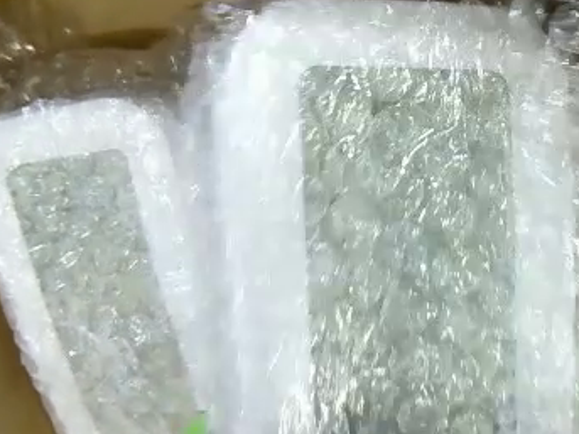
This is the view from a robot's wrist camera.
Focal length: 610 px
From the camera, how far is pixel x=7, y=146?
Pixel x=7, y=146 sits about 15.0 centimetres away.
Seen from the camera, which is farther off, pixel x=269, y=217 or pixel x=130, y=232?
Pixel x=130, y=232 lies farther out.
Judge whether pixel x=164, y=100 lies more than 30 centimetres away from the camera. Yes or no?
No.
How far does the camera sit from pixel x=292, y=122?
It's about 9.7 centimetres away.
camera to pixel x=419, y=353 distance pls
Looks like 9.9 centimetres.
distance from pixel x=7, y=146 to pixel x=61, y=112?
About 2.0 centimetres apart.
